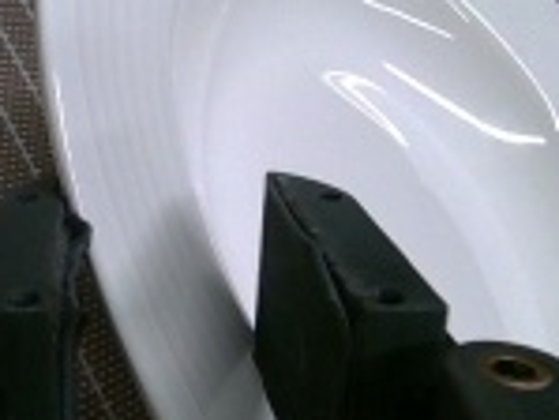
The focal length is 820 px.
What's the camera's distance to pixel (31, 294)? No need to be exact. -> Estimated at 0.07m.
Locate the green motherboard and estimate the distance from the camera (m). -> I can't spot any green motherboard.
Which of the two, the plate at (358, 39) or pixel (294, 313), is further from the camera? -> The farther one is the plate at (358, 39).
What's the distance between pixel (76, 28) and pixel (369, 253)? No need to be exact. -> Roughly 0.05m.
